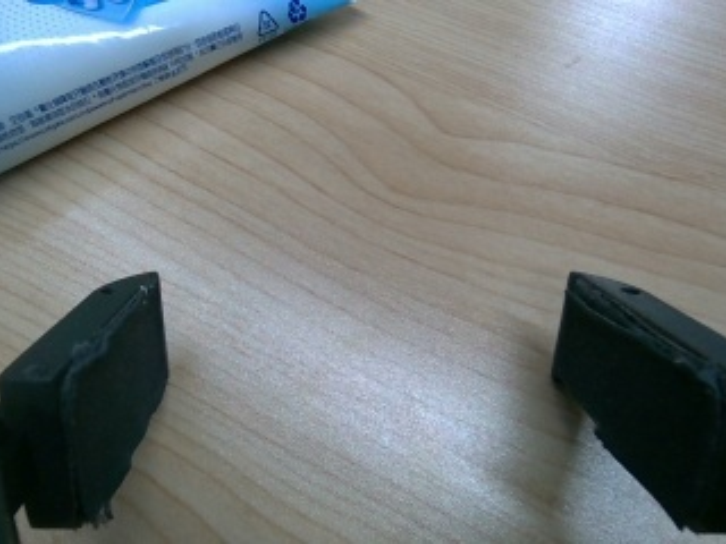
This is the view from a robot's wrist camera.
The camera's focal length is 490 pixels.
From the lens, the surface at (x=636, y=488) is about 0.10 m away.
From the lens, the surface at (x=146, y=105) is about 0.13 m away.
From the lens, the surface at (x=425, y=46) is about 0.15 m away.
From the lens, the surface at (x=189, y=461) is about 0.09 m away.
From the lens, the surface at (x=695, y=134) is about 0.14 m away.
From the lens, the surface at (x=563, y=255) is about 0.12 m away.
